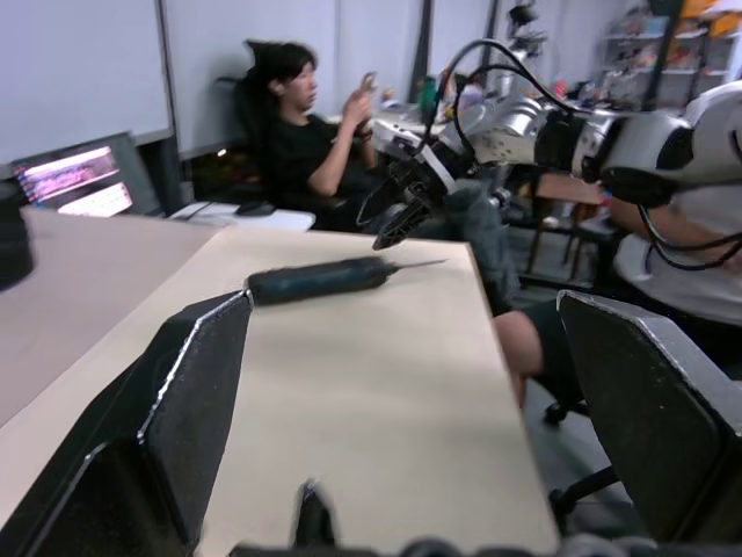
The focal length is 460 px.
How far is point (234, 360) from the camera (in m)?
0.091
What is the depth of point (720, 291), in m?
0.848
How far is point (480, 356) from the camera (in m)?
0.447
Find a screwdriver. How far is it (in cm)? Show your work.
Position in the image: (284, 284)
Opposite edges: (343, 260), (348, 291)
Span in pixels = √((348 − 343)² + (291 − 260)²) = 31 px
Physical span ≈ 3.7 cm
Distance = focal length × physical span / span in pixels = 460 × 3.7 / 31 = 54.9 cm
